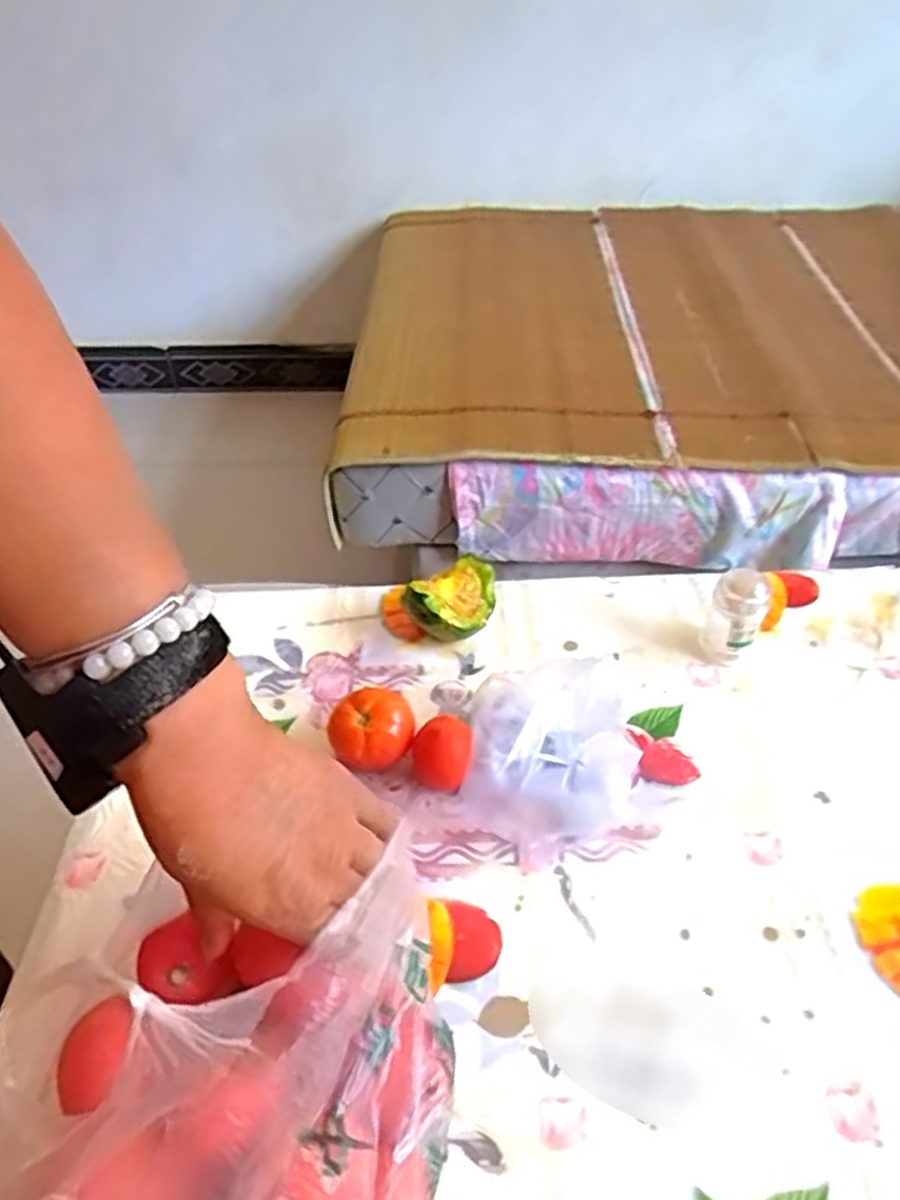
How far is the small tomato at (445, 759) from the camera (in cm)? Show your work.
Edge pixels: (444, 714), (445, 793)
Physical span ≈ 5.5 cm
Apparent span = sqrt((445 - 444)^2 + (793 - 714)^2) = 79 px
Focal length ≈ 790 px
Depth = focal length * physical span / apparent span = 790 * 5.5 / 79 = 55.0 cm
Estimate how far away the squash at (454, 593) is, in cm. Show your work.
Edge pixels: (409, 615), (494, 574)
Physical span ≈ 7.8 cm
Apparent span = sqrt((494 - 409)^2 + (615 - 574)^2) = 94 px
Depth = focal length * physical span / apparent span = 790 * 7.8 / 94 = 65.6 cm
